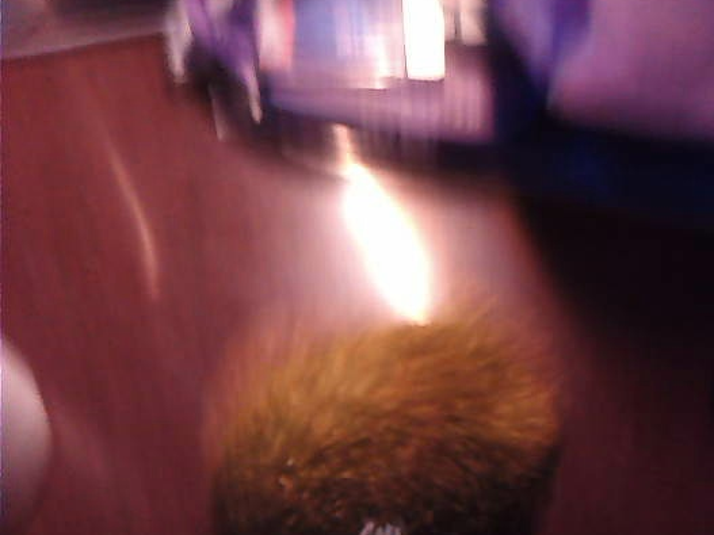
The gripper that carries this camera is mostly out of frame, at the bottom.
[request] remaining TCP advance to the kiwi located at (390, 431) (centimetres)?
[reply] 5.2 cm
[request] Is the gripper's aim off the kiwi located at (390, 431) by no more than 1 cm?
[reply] no
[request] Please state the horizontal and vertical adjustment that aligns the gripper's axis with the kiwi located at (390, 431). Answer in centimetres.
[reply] left by 0.5 cm and down by 3.0 cm
